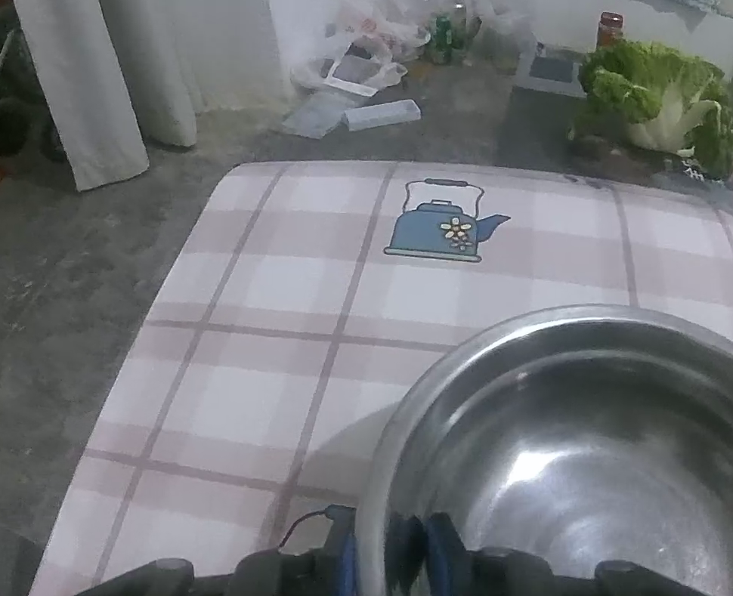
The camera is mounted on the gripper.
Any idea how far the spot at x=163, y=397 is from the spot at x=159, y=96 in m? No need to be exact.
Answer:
~1.29 m.
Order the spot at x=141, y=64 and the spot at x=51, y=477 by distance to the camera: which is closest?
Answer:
The spot at x=51, y=477.
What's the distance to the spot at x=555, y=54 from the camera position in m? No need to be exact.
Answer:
~1.66 m.
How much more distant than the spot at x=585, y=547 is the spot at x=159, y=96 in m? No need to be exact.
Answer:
~1.17 m.
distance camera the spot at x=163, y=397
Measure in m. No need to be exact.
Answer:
~0.26 m.
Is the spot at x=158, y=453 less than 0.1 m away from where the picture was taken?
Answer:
Nope.
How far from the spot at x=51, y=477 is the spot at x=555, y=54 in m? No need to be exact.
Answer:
~1.80 m.
